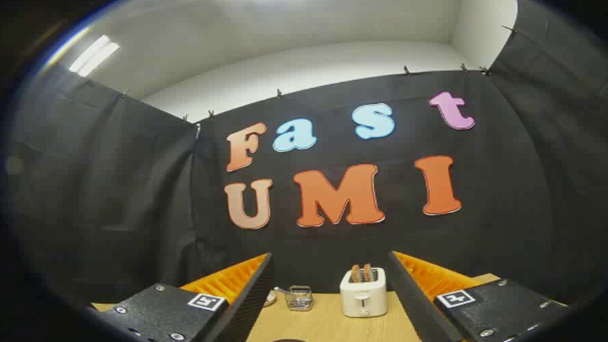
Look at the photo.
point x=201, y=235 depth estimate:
1.35 m
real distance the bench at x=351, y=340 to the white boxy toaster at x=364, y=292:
0.17 m
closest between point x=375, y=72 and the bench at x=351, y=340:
the bench at x=351, y=340
